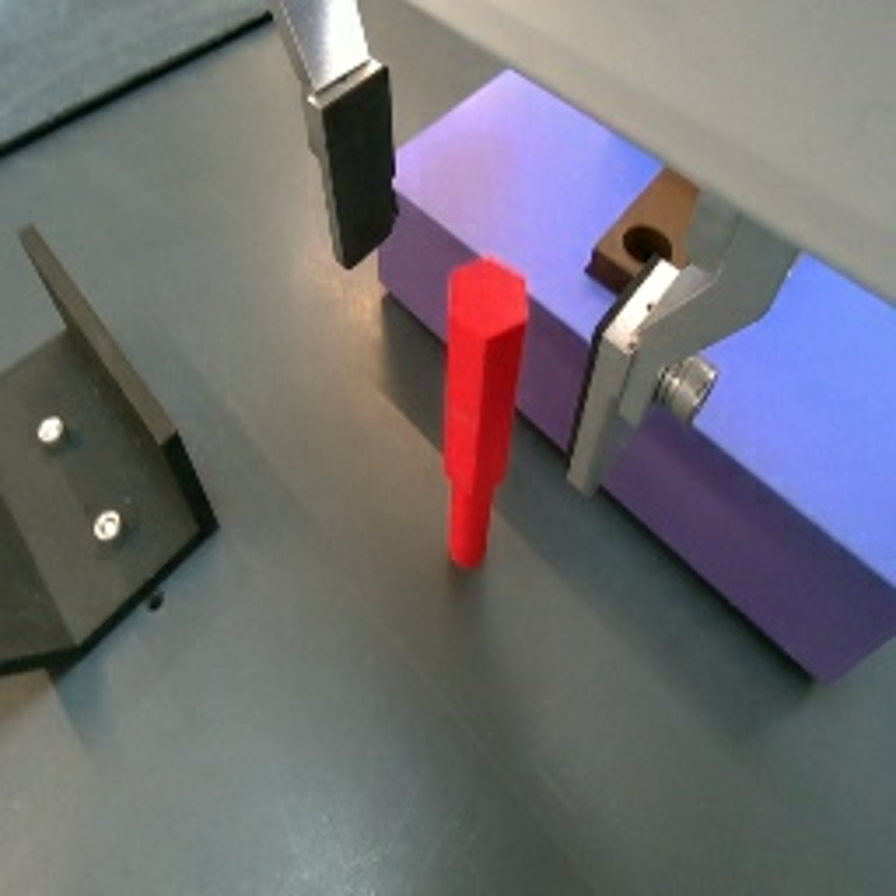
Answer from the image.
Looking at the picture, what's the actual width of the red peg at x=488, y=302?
1.9cm
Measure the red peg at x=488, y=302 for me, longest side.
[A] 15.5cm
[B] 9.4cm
[B] 9.4cm
